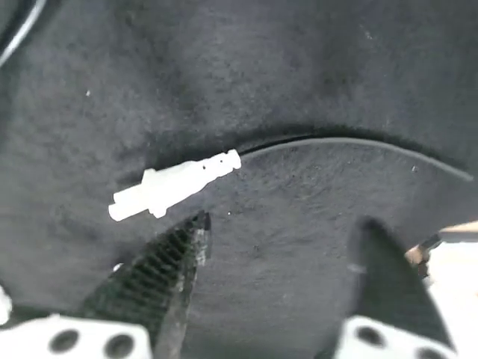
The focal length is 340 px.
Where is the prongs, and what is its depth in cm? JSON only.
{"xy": [216, 163], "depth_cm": 13.9}
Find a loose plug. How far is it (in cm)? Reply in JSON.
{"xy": [175, 188], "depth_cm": 13.7}
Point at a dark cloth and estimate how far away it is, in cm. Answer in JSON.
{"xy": [299, 98], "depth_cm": 13.4}
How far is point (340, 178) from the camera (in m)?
0.164
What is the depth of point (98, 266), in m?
0.172
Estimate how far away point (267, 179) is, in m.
0.157
